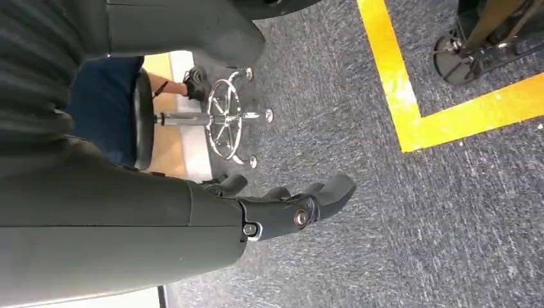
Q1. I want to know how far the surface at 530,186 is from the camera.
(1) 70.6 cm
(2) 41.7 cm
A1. 2

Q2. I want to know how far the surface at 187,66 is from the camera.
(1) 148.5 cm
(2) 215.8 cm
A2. 1

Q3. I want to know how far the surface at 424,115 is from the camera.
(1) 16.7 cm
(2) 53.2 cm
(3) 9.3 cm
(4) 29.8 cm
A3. 2

